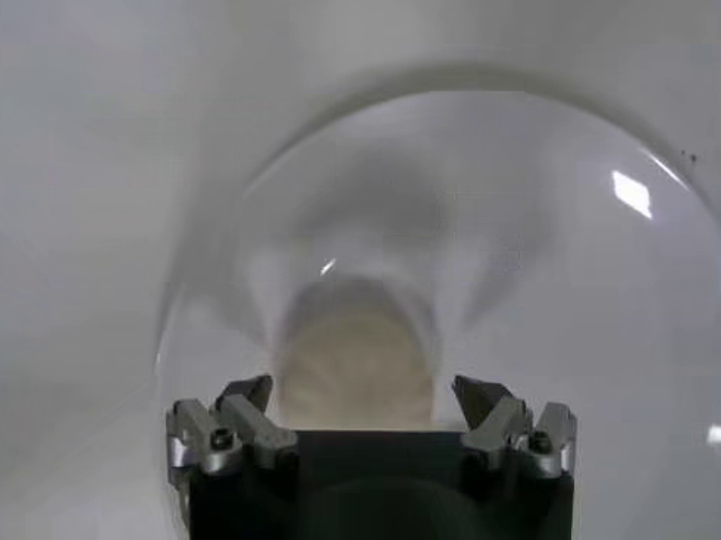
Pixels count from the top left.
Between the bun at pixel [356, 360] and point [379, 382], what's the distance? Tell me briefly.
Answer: Roughly 1.8 centimeters in a straight line.
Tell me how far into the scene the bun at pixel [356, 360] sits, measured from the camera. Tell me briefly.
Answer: Roughly 25.2 centimeters from the viewpoint.
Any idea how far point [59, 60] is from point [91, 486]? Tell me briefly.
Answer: approx 21.8 centimeters
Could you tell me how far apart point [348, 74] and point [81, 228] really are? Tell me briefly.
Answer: 15.7 centimeters
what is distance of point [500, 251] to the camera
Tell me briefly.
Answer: Roughly 25.6 centimeters.
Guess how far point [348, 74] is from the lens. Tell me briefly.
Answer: It's 24.7 centimeters away.
